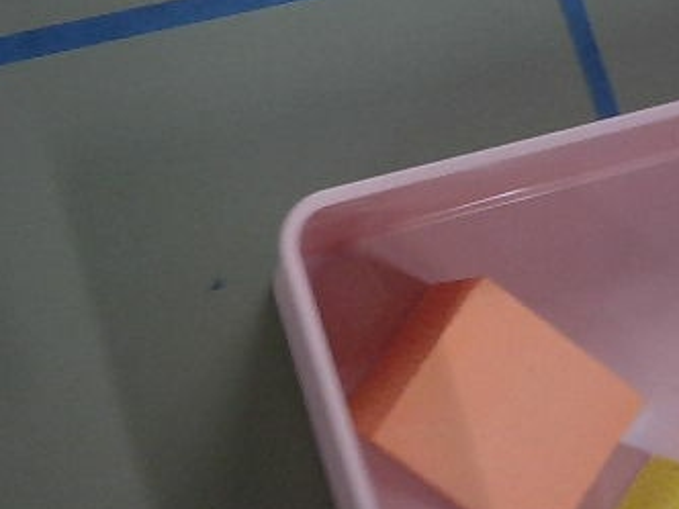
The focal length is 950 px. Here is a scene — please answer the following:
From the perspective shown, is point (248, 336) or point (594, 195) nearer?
point (248, 336)

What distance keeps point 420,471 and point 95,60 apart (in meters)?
0.180

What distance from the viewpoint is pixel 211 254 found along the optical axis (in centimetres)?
33.7

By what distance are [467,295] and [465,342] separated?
0.015 meters

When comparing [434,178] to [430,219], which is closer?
[434,178]

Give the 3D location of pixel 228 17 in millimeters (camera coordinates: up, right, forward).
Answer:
(88, -41, 345)

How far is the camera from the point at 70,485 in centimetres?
32.3

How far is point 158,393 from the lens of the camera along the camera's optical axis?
0.330 metres

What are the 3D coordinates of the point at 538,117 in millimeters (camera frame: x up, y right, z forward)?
(53, 77, 367)

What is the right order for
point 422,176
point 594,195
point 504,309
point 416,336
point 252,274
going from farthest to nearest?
point 594,195, point 252,274, point 416,336, point 504,309, point 422,176

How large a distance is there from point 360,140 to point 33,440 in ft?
0.510

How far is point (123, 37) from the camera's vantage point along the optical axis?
1.105ft

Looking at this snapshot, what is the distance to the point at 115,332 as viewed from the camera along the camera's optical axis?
0.329 metres

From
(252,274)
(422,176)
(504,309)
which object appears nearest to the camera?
(422,176)

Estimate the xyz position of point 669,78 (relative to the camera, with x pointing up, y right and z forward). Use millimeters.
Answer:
(70, 132, 378)

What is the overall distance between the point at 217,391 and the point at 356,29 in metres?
0.143

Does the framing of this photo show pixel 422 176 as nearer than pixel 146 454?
Yes

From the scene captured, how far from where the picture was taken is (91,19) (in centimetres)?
33.5

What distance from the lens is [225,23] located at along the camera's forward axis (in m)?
0.345

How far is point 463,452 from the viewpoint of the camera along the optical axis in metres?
0.288

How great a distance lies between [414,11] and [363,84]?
36 millimetres

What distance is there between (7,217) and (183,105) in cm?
7.2

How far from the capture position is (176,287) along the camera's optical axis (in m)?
0.334
